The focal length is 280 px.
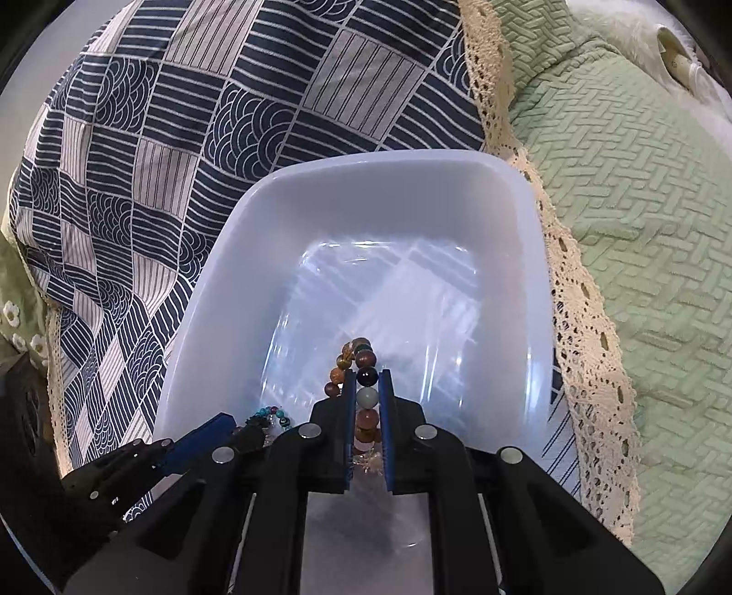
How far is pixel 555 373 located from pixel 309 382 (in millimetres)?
163

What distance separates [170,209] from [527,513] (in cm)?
33.4

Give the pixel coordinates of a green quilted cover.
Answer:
[641, 206]

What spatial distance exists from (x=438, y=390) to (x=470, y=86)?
0.674 feet

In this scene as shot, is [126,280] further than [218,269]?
Yes

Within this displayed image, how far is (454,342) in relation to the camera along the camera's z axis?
0.584ft

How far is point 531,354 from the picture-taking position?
99mm

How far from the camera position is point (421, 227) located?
20.6 cm

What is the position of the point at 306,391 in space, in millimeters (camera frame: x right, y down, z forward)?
(-41, 62, 194)

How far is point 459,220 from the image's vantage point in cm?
18.6

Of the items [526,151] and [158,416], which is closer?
[158,416]

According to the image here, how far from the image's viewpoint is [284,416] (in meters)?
0.186

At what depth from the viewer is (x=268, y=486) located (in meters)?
0.054

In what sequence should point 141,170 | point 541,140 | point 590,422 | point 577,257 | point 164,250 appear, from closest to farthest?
1. point 590,422
2. point 577,257
3. point 541,140
4. point 141,170
5. point 164,250

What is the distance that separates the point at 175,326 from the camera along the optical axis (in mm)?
257

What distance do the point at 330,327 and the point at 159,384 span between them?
205 mm

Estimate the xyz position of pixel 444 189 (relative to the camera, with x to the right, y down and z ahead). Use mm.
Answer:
(54, -77, 173)

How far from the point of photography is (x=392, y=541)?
0.440ft
